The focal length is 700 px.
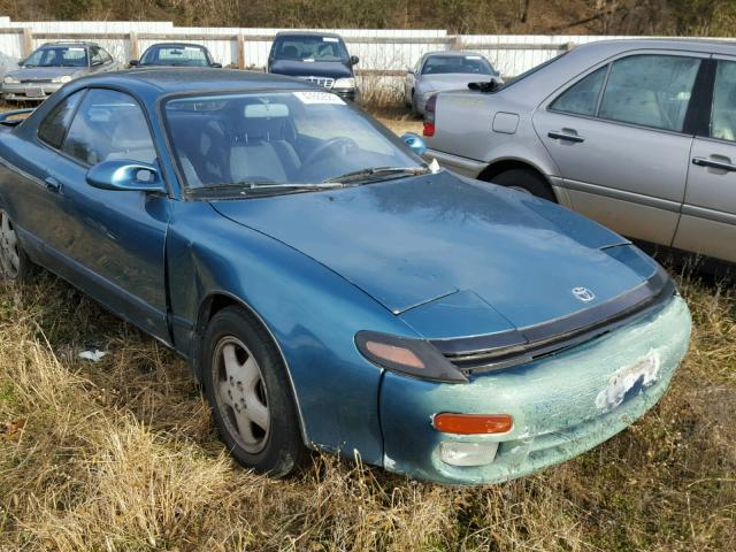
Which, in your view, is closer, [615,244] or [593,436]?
[593,436]

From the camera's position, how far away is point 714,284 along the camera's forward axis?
13.9ft

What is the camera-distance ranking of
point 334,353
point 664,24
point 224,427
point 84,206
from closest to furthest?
point 334,353 < point 224,427 < point 84,206 < point 664,24

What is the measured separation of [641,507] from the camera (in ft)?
7.90

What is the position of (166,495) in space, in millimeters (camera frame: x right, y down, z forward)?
(-694, 753, 2391)

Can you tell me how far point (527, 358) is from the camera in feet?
6.97

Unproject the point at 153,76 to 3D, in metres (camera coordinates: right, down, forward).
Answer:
(-1.11, -1.03, 3.60)

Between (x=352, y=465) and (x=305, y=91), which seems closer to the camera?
(x=352, y=465)

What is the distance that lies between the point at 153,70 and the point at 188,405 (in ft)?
6.23

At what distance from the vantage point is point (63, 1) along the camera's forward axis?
26.9 meters

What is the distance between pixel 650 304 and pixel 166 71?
108 inches

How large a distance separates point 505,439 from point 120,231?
6.60 feet

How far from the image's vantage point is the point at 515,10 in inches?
1190

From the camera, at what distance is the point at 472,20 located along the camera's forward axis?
27578mm

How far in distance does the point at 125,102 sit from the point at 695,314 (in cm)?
327

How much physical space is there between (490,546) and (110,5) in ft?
98.5

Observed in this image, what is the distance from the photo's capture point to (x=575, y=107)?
4.66m

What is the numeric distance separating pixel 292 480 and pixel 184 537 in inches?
16.2

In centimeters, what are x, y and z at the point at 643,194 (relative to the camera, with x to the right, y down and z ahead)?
(168, -49, 424)

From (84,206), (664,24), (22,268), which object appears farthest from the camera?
(664,24)

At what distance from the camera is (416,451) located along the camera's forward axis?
6.77 ft

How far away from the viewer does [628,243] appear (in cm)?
298
